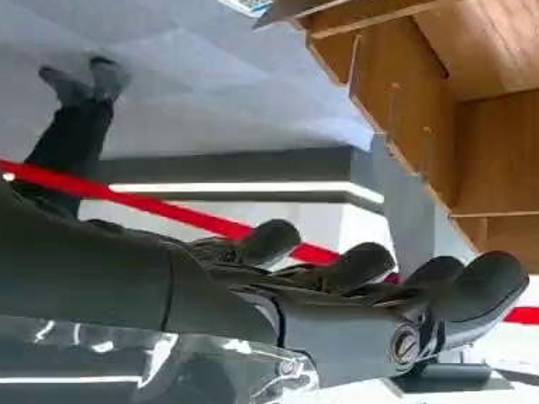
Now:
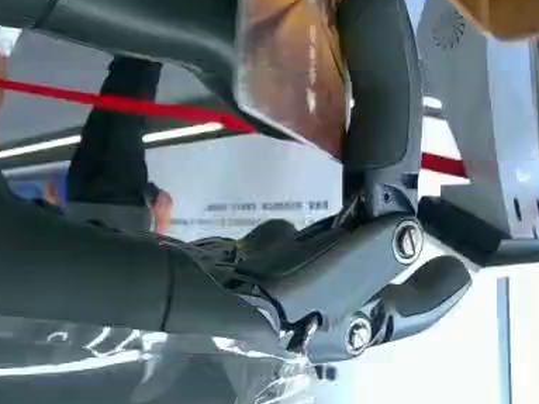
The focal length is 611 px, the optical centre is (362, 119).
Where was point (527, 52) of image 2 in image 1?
hidden
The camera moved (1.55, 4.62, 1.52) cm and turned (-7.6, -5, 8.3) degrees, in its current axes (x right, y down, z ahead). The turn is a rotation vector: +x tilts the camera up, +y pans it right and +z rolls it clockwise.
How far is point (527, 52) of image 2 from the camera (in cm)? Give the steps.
Match in image 1: hidden, so can't triangulate
Depth ~ 145.9 cm
